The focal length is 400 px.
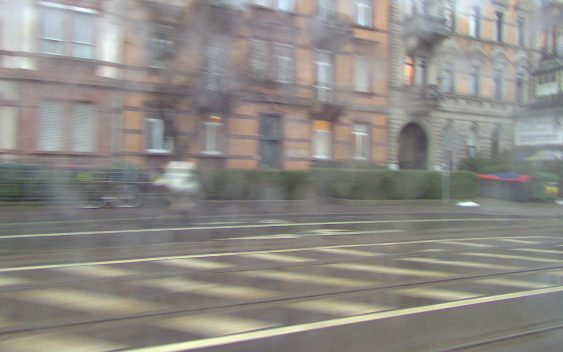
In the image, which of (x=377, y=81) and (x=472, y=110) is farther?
(x=472, y=110)

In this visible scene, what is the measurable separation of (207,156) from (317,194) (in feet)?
18.0

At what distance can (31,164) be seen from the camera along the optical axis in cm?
1161

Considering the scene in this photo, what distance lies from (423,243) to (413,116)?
58.6 ft

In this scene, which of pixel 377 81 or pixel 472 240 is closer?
pixel 472 240

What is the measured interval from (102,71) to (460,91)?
21482mm

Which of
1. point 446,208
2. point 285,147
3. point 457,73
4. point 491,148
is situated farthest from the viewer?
point 491,148

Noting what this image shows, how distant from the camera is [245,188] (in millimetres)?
14332

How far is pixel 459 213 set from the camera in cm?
1834

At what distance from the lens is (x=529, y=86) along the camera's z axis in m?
29.4

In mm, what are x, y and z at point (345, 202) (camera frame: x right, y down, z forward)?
(2487, 972, 16149)

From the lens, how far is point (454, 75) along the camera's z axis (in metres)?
26.4

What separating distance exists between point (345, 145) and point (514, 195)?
28.6 ft

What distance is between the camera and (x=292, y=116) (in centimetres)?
2087

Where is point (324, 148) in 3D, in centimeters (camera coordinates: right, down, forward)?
(231, -144, 2221)

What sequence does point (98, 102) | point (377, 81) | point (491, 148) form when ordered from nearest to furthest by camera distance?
point (98, 102) → point (377, 81) → point (491, 148)

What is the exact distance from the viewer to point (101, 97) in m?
16.3

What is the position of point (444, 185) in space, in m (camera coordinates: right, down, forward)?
(6.98, 0.37, 18.06)

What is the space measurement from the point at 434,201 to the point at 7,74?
59.1 feet

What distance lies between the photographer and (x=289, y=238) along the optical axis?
15.0 meters

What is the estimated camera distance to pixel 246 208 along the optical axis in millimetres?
11878

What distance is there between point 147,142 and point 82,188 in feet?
18.9

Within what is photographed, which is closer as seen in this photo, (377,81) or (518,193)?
(518,193)
